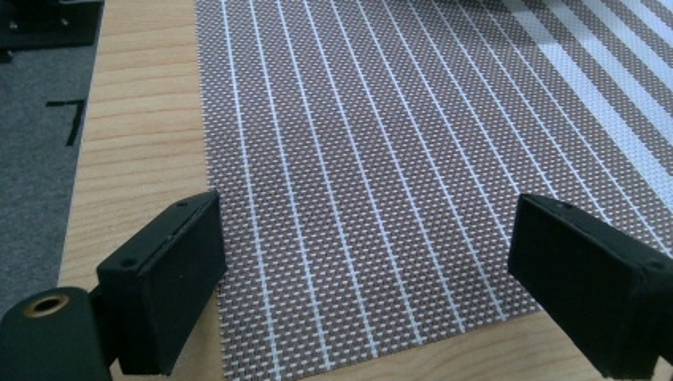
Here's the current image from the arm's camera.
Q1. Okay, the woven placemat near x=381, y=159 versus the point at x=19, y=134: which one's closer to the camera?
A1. the woven placemat near x=381, y=159

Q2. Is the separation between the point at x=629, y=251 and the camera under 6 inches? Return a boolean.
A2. true

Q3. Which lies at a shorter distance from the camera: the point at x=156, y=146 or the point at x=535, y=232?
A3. the point at x=535, y=232

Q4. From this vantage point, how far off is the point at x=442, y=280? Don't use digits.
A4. four inches

